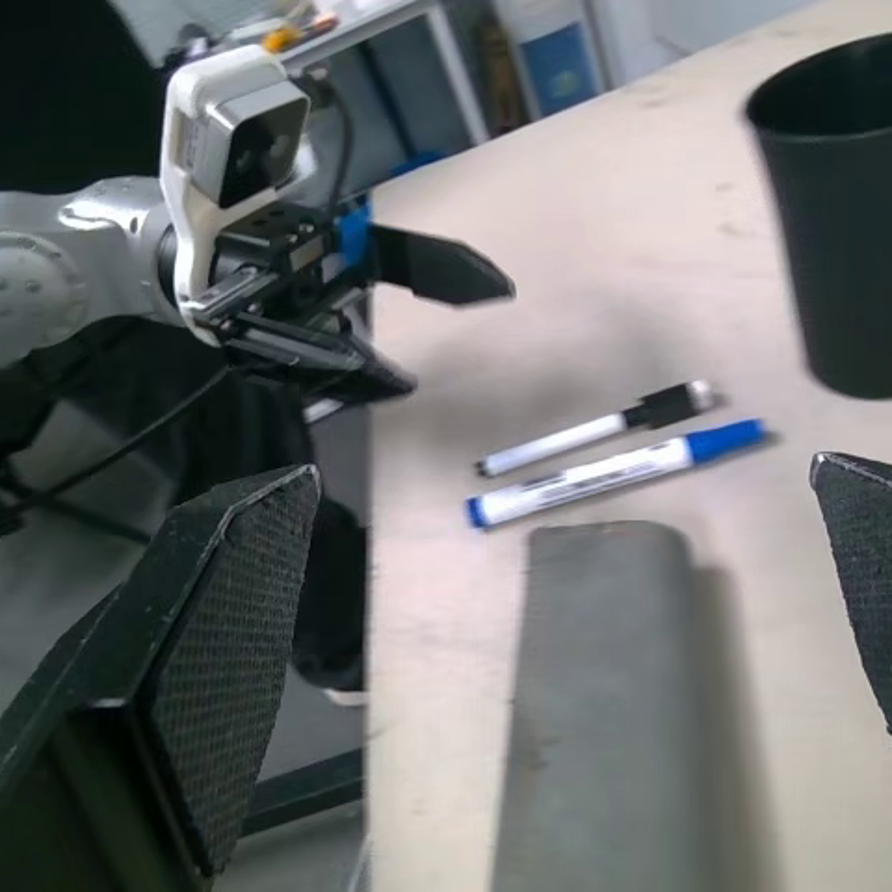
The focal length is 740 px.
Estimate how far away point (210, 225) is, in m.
0.28
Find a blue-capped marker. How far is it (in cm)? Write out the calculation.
Pixel: (699, 446)
Opposite edges: (468, 516), (762, 429)
Size in the image = √((762 − 468)² + (516 − 429)²) = 307 px
Actual size ≈ 12.6 cm
Distance from the camera = focal length × actual size / size in the image = 740 × 12.6 / 307 = 30.4 cm
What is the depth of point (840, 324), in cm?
28.4
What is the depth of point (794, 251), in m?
0.28
